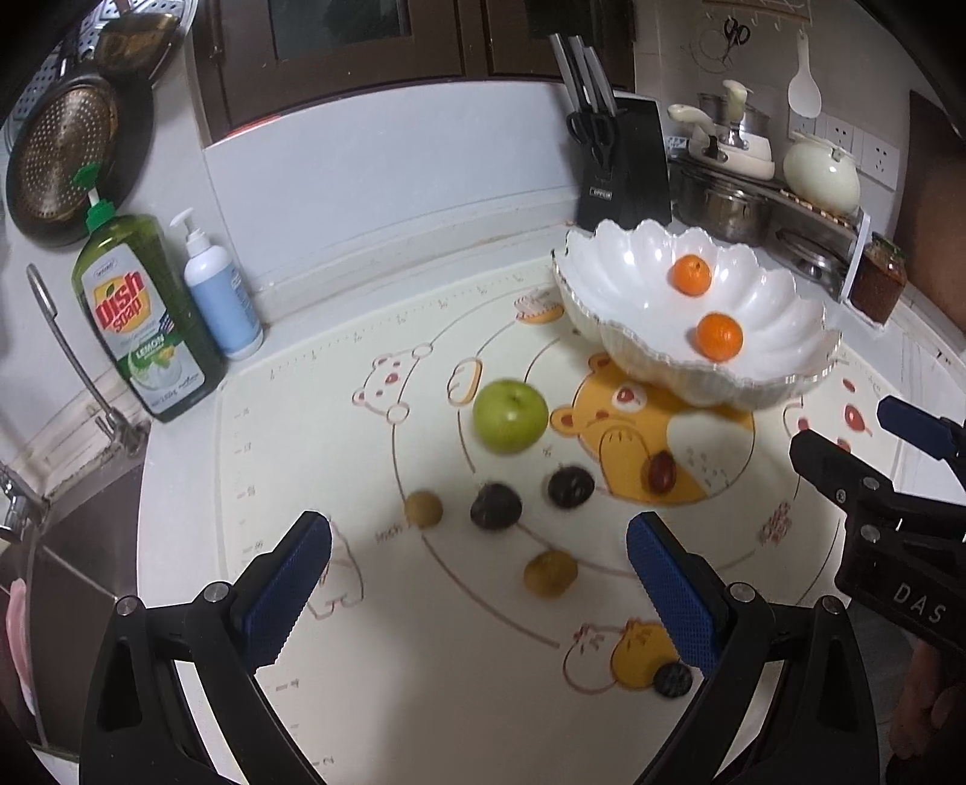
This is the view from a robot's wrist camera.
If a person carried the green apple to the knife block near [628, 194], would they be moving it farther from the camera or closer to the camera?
farther

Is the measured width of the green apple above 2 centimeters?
yep

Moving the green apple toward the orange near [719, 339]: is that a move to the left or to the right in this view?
right

